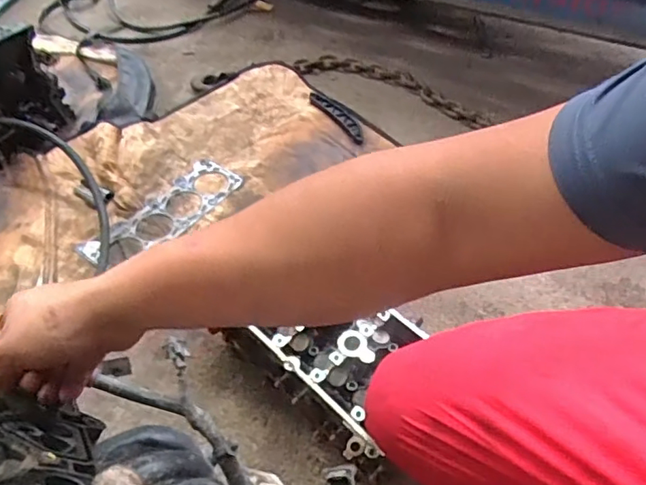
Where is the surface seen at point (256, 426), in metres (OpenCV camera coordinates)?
(-0.097, 0.271, 0.802)

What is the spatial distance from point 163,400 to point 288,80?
1.052 meters

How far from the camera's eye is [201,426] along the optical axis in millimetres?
499

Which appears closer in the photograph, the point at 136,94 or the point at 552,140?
the point at 552,140

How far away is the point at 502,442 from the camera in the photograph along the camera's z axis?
1.571 ft

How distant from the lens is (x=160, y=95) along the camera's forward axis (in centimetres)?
140.8

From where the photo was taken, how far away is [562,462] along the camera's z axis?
17.31 inches

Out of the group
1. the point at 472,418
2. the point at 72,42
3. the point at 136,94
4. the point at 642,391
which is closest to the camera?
the point at 642,391

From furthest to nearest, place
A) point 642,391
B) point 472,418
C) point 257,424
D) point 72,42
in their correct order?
point 72,42 > point 257,424 > point 472,418 > point 642,391

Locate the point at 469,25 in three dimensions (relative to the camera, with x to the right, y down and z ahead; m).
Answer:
(0.423, -0.625, 1.545)

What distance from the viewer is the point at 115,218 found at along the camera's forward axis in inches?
43.23

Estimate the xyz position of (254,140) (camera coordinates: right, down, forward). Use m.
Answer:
(-0.153, -0.231, 1.240)

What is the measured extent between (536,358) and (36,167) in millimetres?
1096

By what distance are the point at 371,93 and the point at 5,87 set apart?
80.4 centimetres

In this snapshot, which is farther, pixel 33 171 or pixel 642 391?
pixel 33 171

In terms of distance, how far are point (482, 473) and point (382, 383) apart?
128 millimetres

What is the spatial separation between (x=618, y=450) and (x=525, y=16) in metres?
1.073

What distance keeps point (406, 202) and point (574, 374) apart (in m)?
0.294

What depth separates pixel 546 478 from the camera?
45.3 cm

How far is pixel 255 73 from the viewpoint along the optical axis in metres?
1.383

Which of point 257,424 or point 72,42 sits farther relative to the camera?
point 72,42

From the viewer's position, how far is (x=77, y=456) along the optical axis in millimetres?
368

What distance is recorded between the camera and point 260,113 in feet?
4.297
